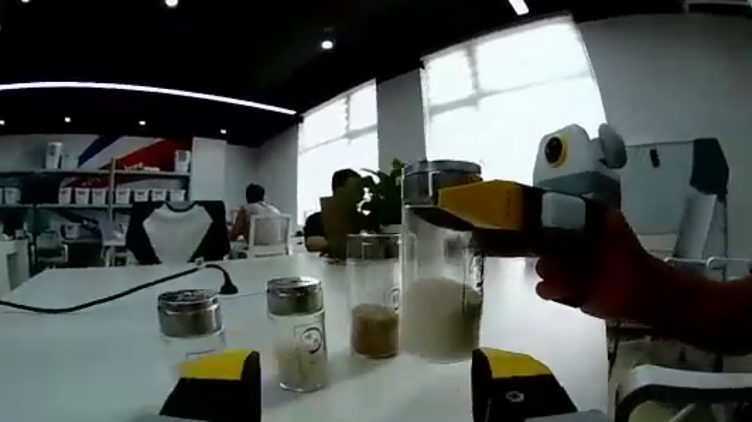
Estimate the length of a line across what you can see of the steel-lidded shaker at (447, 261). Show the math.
Physical size ≈ 4.9 cm
Endpoints: (400, 261), (482, 261)
Apparent size = 482 − 400 = 82 px
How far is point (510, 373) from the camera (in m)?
0.080
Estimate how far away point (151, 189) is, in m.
3.797
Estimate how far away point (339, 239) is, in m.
1.136
